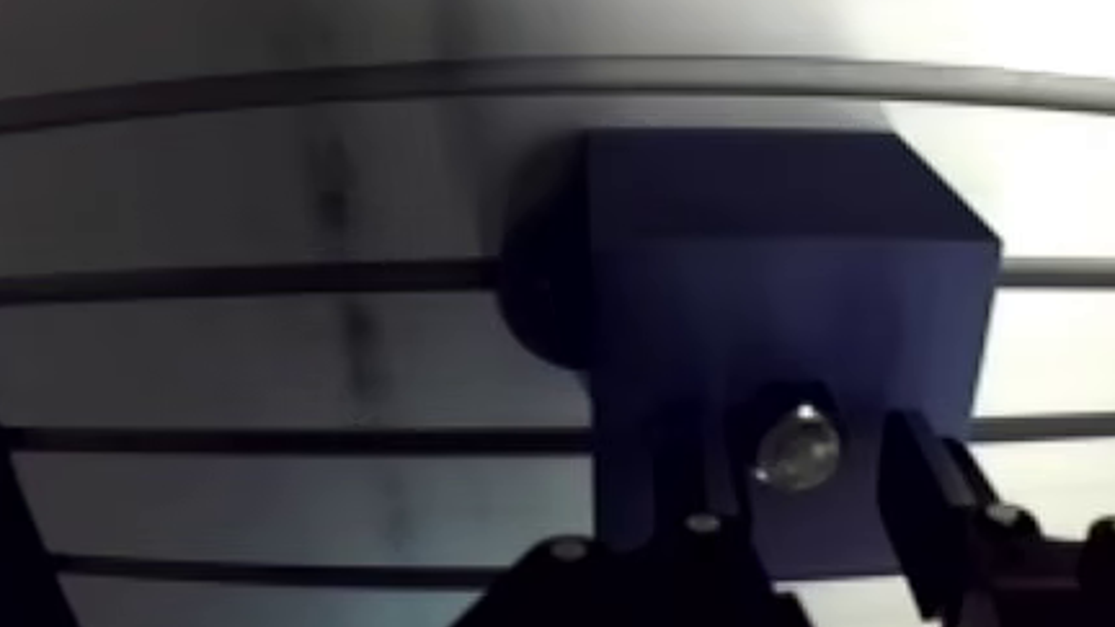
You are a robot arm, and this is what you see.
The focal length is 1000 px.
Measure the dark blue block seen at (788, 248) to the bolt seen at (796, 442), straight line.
Somewhere around 35 mm.

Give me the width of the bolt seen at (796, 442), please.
The bolt seen at (796, 442): about 17 mm.

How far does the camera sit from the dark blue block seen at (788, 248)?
Roughly 170 mm.

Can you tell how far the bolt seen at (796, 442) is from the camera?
About 178 mm.

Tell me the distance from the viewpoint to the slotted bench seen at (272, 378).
It's 256 mm away.

